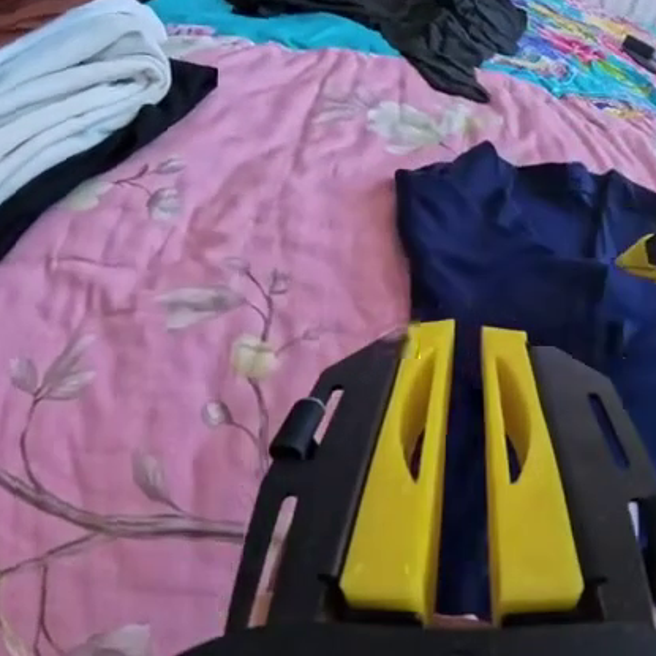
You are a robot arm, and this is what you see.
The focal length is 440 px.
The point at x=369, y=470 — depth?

Approximately 81mm.

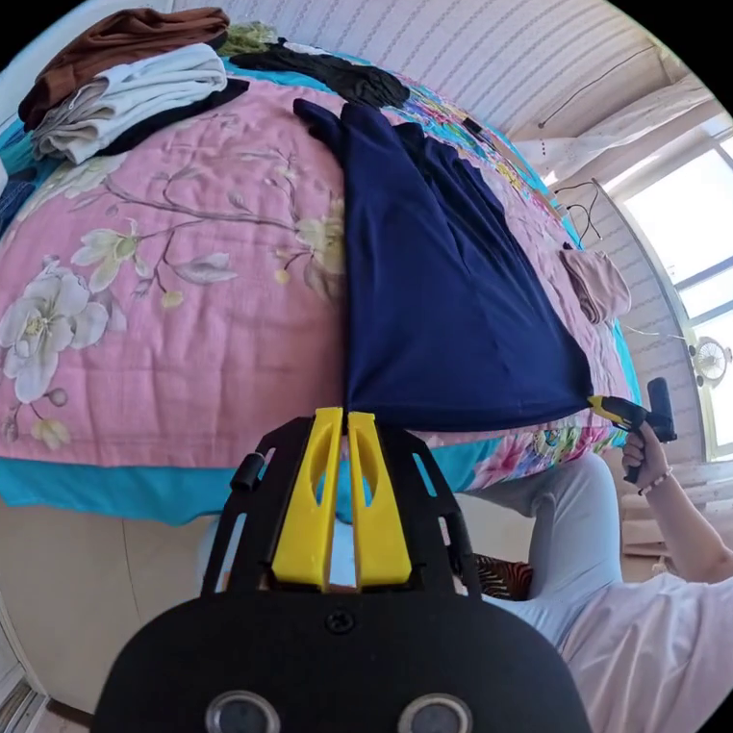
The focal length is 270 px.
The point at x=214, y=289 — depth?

Approximately 208mm.

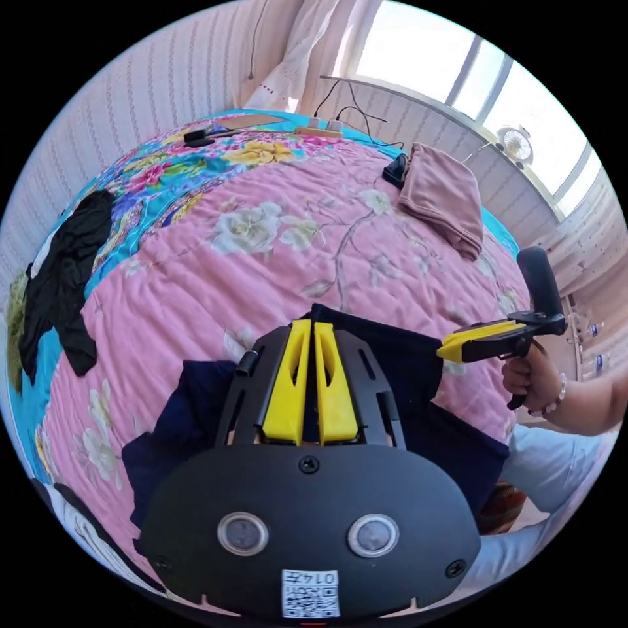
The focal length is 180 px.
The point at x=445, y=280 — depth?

Approximately 295mm.

